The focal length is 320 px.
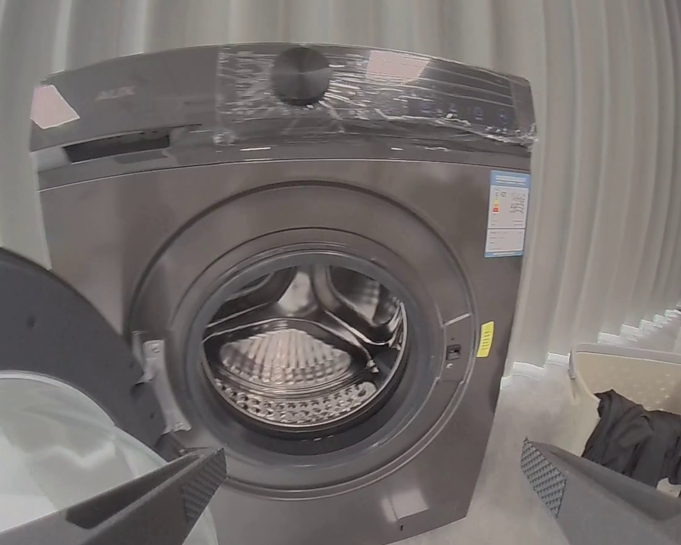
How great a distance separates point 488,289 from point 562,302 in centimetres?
99.3

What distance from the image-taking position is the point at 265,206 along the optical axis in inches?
12.58

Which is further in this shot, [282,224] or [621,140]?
[621,140]

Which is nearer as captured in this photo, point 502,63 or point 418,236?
point 418,236

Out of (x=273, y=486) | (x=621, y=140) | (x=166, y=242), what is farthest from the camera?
(x=621, y=140)

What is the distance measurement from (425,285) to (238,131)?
271 millimetres

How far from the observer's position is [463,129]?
1.053ft

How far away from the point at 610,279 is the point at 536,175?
691 mm

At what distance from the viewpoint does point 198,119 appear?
0.899 ft

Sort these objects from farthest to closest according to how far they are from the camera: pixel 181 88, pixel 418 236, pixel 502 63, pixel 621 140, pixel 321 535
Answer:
pixel 621 140 > pixel 502 63 > pixel 321 535 > pixel 418 236 > pixel 181 88

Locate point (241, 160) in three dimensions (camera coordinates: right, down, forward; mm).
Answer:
(-98, -110, 298)

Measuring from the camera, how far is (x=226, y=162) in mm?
297

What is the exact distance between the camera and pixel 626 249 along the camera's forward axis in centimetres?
112.9

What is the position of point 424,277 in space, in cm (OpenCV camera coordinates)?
(10.2, 0.6, 37.8)

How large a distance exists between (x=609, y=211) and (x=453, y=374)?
1188 mm

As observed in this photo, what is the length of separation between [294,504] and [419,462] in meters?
0.21

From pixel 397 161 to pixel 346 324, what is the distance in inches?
16.88

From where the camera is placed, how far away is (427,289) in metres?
0.39

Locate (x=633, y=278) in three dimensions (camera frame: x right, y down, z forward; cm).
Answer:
(138.7, 0.8, 114.6)

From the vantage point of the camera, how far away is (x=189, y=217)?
11.99 inches

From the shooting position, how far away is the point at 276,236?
0.33 metres

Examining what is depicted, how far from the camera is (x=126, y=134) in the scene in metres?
0.26

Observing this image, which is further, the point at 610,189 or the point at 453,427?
the point at 610,189
